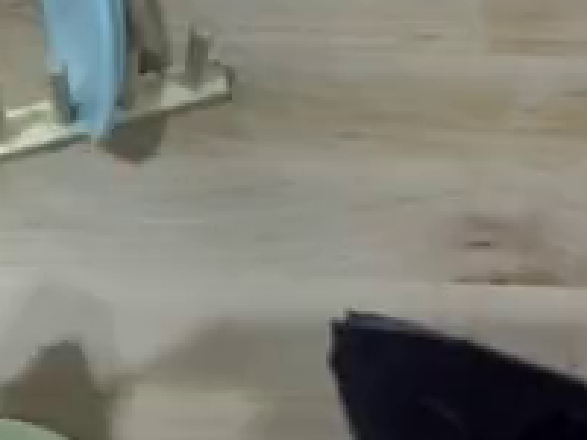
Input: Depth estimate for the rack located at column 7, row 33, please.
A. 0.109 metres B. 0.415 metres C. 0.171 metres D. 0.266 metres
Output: B
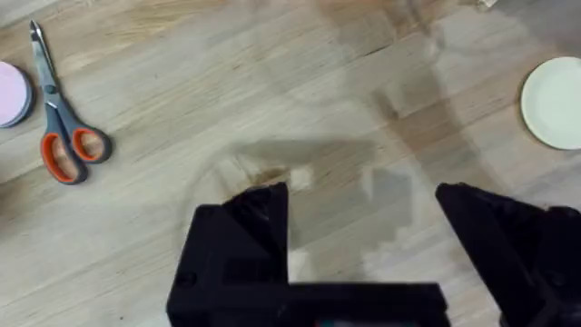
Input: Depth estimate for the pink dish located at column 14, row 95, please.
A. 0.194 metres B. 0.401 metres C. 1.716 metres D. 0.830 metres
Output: B
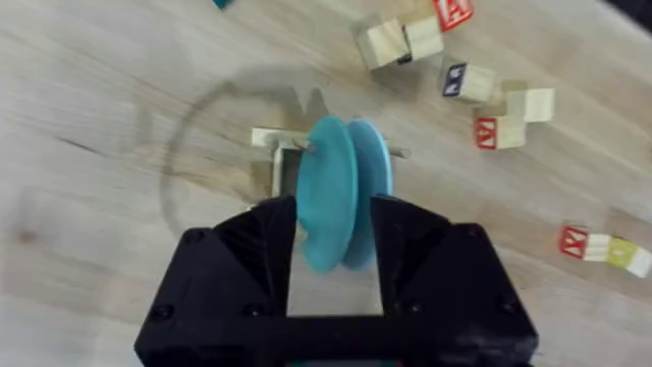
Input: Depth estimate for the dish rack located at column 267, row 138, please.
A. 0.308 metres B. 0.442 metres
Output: A
